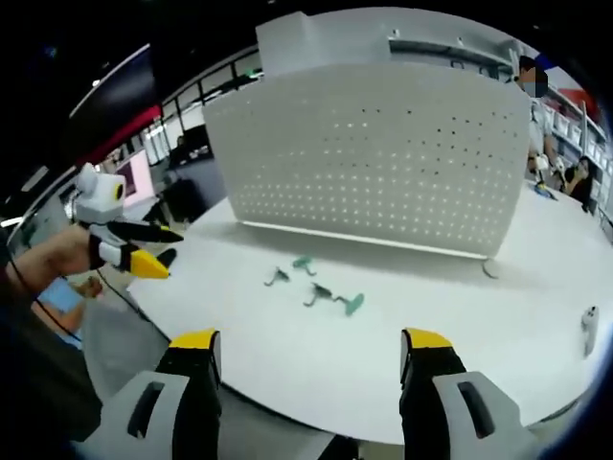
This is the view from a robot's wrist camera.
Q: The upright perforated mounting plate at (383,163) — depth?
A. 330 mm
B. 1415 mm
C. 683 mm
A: A
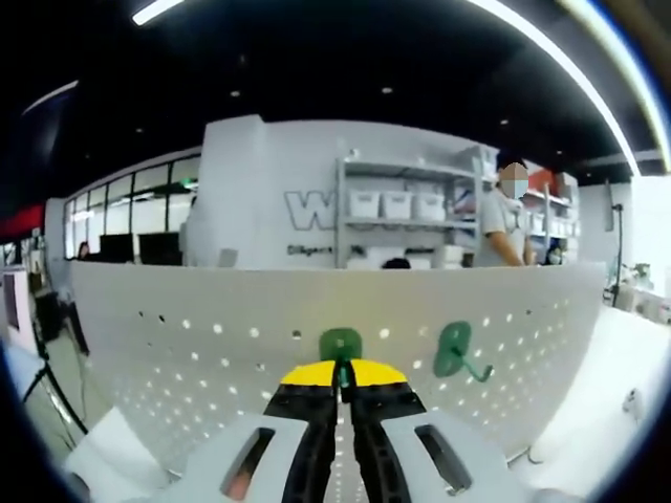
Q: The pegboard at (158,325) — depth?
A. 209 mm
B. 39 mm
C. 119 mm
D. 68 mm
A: C
